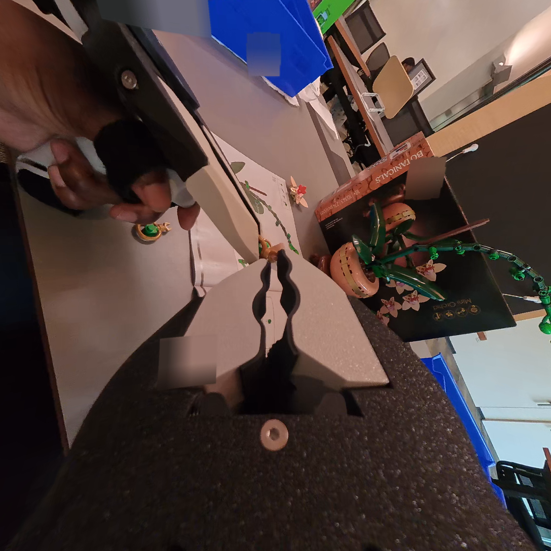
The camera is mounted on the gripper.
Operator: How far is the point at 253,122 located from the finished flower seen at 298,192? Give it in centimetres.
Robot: Just about 13.5 centimeters.
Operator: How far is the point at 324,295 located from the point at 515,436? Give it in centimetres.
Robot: Just about 560.2 centimeters.
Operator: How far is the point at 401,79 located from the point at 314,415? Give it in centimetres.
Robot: Just about 225.3 centimeters.
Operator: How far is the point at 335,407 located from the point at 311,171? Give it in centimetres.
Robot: Just about 50.2 centimeters.
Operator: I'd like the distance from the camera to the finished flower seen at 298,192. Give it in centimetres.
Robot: Its depth is about 37.8 centimeters.
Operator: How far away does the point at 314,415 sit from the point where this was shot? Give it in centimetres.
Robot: The depth is 5.4 centimeters.
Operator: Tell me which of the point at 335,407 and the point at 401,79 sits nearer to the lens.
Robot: Looks like the point at 335,407.
